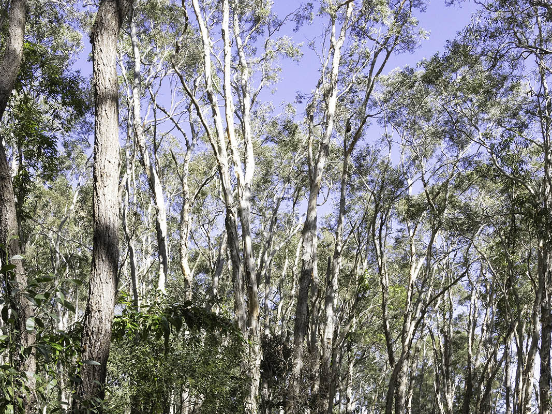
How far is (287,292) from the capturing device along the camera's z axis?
29.3m

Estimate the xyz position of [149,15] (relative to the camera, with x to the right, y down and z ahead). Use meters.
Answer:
(-3.38, -5.05, 16.33)

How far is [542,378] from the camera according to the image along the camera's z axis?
52.0ft

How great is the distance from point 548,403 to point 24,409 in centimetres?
1471

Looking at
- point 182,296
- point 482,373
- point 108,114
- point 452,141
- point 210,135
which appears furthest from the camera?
point 482,373

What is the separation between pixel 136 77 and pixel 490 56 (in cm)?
846

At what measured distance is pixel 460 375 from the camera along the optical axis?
41.8 m

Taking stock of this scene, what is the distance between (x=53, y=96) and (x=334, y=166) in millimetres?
13602

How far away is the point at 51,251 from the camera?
24.5m

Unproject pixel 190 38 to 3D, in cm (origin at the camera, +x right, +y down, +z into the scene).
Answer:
(-244, -476, 1745)

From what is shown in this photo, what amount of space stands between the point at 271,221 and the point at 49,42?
11.4 metres

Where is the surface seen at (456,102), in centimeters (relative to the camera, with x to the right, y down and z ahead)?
(558, -321, 1904)

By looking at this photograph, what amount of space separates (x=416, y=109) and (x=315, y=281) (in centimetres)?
714

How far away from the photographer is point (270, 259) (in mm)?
22401

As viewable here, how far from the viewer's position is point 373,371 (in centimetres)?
3777

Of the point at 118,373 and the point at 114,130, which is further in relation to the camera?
the point at 118,373

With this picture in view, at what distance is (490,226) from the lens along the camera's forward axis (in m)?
22.7

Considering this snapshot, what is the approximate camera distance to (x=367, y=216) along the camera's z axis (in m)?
23.3

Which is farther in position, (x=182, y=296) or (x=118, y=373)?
(x=182, y=296)

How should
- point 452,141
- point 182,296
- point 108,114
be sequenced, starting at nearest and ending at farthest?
1. point 108,114
2. point 182,296
3. point 452,141

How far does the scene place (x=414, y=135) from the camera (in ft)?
69.1

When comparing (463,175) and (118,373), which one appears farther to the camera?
(463,175)

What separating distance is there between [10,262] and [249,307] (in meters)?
5.26
